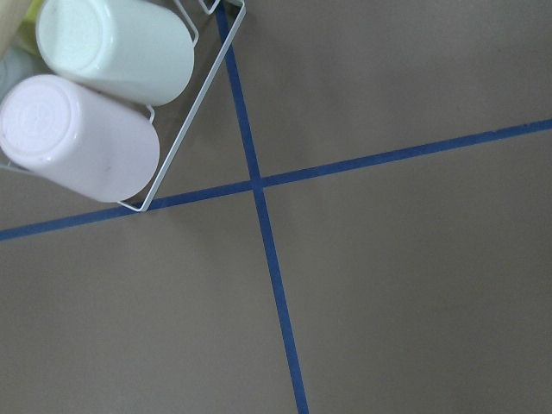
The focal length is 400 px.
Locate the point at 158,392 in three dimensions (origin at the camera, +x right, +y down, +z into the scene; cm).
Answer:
(-11.1, 17.2, 37.7)

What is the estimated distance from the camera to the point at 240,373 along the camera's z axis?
37.8 centimetres

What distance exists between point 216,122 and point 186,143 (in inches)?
1.41

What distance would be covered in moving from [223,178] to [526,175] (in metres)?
0.289

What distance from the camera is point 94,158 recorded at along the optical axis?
0.247 metres

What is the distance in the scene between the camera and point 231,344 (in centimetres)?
37.9

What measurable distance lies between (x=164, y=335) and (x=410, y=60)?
0.353 meters

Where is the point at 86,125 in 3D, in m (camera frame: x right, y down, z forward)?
(-0.111, -0.049, 0.234)

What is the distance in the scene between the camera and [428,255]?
0.380 m

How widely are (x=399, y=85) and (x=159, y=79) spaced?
0.752 feet

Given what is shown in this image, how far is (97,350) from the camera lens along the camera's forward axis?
0.379 metres

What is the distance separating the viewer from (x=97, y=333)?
38.0cm

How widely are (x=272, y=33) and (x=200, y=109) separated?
10.3 centimetres

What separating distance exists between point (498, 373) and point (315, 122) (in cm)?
29.3

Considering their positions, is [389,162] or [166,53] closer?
[166,53]

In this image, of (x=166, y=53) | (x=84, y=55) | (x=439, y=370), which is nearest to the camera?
(x=84, y=55)

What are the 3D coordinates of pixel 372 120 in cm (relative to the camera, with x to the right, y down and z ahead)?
(9.2, -8.6, 38.6)

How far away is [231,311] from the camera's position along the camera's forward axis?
0.380 metres

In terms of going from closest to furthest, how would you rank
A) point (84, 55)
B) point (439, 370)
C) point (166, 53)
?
point (84, 55) → point (166, 53) → point (439, 370)

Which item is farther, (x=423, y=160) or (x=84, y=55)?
(x=423, y=160)

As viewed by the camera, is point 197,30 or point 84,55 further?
point 197,30

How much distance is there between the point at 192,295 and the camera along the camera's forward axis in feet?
1.249

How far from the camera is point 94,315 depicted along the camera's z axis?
0.381 m
